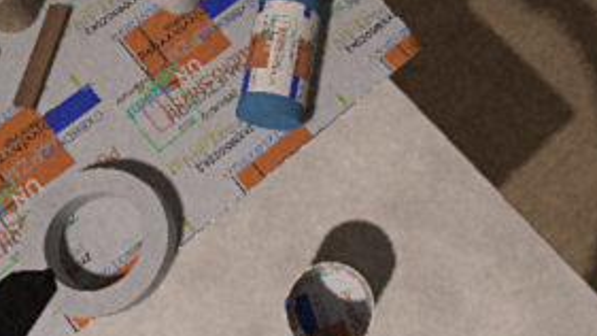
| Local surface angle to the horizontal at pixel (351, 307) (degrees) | 0 degrees |
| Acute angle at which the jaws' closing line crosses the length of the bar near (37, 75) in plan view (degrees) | 78 degrees |
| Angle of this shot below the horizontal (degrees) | 77 degrees |
